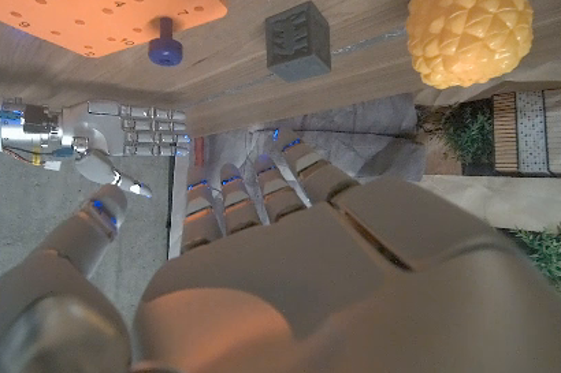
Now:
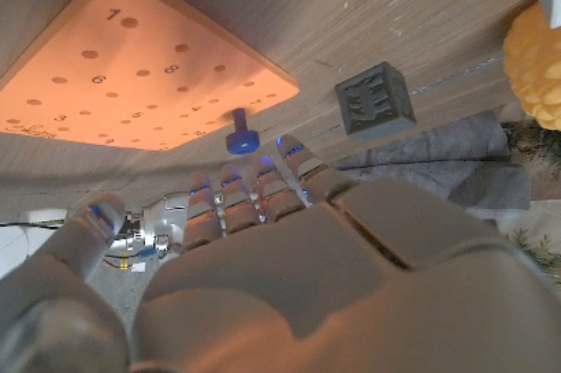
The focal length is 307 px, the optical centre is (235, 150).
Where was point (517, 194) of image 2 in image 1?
[415, 168]
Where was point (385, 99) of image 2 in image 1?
[304, 36]
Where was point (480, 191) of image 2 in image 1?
[387, 163]
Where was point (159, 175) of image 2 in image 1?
[91, 95]
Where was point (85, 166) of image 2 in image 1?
[3, 59]
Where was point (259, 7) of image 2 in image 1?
out of view
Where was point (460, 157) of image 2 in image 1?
[378, 132]
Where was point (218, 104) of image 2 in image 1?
[143, 4]
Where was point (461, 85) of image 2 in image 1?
[383, 53]
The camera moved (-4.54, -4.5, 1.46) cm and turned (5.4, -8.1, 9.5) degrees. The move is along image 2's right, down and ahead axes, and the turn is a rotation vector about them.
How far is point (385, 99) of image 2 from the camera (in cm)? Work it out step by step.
Same point in image 1: (304, 36)
Lens distortion: small, but non-square pixels can throw off triangulation
Depth by eye ≈ 28.7 cm
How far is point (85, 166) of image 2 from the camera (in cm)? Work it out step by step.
Same point in image 1: (3, 59)
Lens distortion: small, but non-square pixels can throw off triangulation
Depth by eye ≈ 45.5 cm
